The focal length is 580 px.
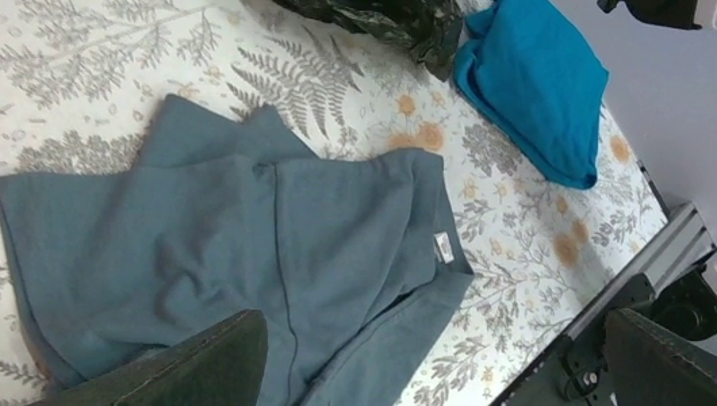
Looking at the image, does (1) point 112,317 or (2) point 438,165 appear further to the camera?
(2) point 438,165

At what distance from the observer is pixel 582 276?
0.627 meters

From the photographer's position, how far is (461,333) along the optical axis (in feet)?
1.692

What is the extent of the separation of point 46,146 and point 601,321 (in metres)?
0.528

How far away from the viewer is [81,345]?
35.1cm

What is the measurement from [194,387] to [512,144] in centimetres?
57.9

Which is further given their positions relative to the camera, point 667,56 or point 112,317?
point 667,56

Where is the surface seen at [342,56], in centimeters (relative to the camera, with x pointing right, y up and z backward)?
(-1.2, 13.6, -56.0)

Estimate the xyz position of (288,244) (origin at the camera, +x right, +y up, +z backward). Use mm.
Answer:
(-50, -31, -444)

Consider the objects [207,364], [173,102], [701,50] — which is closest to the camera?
[207,364]

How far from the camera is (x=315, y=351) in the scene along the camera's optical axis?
0.410 m

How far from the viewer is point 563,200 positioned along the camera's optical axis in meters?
0.655

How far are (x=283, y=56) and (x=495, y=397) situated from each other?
1.169ft

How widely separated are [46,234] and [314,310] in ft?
0.566

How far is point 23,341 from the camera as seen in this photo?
0.360 meters

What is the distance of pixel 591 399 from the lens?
55.5 centimetres

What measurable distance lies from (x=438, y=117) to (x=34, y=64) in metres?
0.342

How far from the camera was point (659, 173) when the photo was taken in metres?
0.834

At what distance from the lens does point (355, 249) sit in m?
0.463

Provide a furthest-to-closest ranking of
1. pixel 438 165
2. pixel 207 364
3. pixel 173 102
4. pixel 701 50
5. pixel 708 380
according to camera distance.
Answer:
pixel 701 50
pixel 438 165
pixel 173 102
pixel 207 364
pixel 708 380

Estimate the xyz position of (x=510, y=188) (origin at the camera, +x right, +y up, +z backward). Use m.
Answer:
(0.165, 0.016, -0.615)

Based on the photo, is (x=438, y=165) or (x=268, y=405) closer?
(x=268, y=405)

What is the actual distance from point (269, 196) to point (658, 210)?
0.565m
